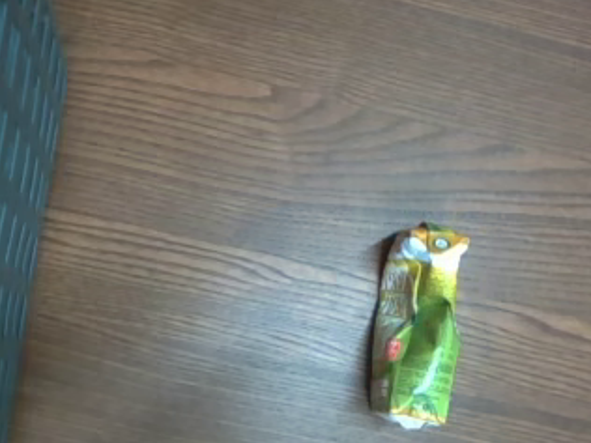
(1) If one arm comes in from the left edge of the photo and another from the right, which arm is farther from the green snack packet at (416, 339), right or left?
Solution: left
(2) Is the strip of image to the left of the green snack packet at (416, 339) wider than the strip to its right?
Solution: yes
